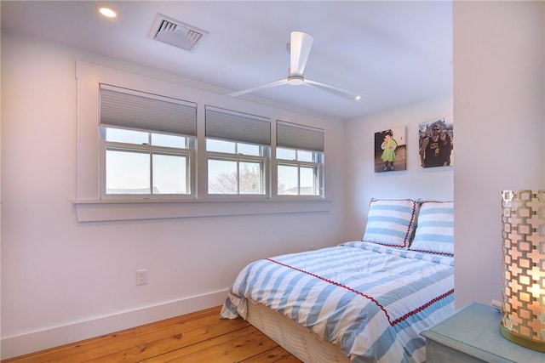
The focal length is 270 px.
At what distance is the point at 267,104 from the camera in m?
3.15

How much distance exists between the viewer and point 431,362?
0.79 meters

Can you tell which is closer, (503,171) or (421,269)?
(503,171)

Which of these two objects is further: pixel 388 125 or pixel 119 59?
pixel 388 125

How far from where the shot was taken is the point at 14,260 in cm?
187

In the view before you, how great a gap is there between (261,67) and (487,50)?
5.49ft

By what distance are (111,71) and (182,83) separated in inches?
22.9

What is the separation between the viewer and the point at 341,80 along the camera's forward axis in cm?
260

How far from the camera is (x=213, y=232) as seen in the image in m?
2.74

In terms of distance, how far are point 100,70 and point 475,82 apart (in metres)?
2.49

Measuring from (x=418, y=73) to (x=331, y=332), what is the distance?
7.49 feet

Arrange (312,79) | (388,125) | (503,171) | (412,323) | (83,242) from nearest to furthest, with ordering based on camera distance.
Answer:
(503,171)
(412,323)
(83,242)
(312,79)
(388,125)

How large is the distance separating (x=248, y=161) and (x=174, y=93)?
1.02 m

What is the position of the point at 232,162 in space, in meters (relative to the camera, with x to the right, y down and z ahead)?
(-0.43, -0.20, 2.95)

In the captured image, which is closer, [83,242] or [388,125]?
[83,242]

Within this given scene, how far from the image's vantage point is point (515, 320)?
0.74m

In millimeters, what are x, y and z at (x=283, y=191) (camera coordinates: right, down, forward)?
(130, 125, 3340)

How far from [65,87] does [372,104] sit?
3.06 meters

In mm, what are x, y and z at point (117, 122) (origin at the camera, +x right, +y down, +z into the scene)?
(-1285, -486, 2256)

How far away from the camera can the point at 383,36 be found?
1.87m

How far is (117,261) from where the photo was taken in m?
2.23

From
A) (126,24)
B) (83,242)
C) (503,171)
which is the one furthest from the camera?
(83,242)

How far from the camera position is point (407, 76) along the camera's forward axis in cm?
254
